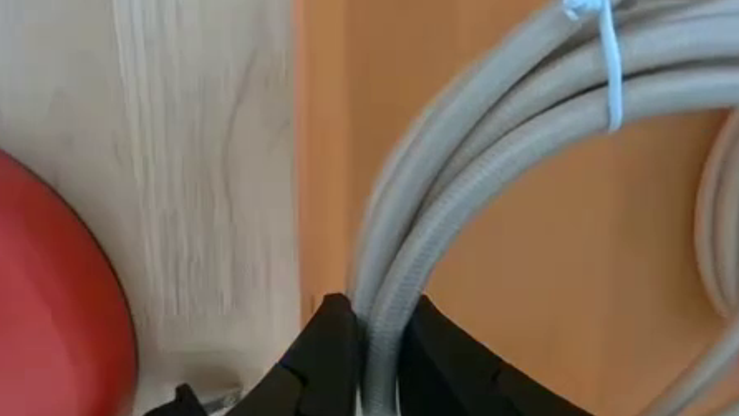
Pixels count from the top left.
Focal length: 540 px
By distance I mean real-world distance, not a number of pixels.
Operator: Say how far the spot at pixel x=540, y=365 is from the spot at pixel x=584, y=196.
Robot: It's about 53mm.
Operator: checking depth order, the spot at pixel x=72, y=390 or the spot at pixel x=289, y=388 nearer the camera?
Robot: The spot at pixel x=289, y=388, I think.
Operator: Work out how far the spot at pixel x=540, y=365 is from the camera's viewpoint.
Robot: I'd say 168mm.
Operator: Estimate, in the real 3D scene, the distance from the spot at pixel x=618, y=319 to the spot at pixel x=219, y=93.
Robot: They're about 134mm apart.
